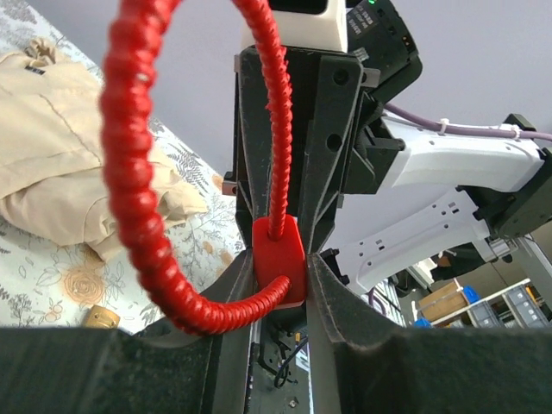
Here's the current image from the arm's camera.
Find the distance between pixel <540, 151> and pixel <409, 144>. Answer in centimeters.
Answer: About 16.9 cm, straight-line.
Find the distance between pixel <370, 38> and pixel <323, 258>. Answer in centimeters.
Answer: About 34.5 cm, straight-line.
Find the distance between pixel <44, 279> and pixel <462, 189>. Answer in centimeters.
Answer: About 48.3 cm, straight-line.
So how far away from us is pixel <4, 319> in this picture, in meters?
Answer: The camera is 0.311 m from pixel <4, 319>.
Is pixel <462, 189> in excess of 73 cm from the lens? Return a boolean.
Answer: false
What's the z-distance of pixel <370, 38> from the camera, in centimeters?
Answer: Maybe 25.2 cm.
